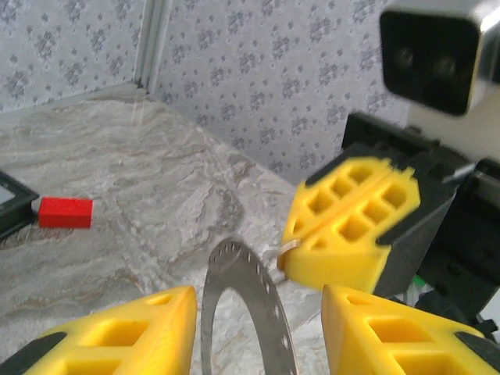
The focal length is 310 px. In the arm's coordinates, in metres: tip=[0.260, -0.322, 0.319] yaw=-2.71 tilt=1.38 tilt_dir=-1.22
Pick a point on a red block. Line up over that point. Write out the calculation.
Red block: at (58, 212)
Spot straight below the gripper: below the image
Gap right in the image ≈ -0.175 m
Gap up in the image ≈ 0.238 m
Image right, in the arm's axes = (cos(yaw), sin(yaw)) = (cos(-2.71), sin(-2.71)) = (-0.908, -0.418)
Image up, in the arm's axes = (-sin(yaw), cos(yaw)) = (0.418, -0.908)
Move = gap right × image right + gap up × image up = -0.175 × (-0.908, -0.418) + 0.238 × (0.418, -0.908) = (0.258, -0.143) m
Goal = tip + move = (0.260, -0.322) + (0.258, -0.143) = (0.518, -0.465) m
Distance to move = √(0.258² + (-0.143)²) = 0.295 m
Lined up before moving (within 0.02 m)? 0.295 ≥ 0.02, so no
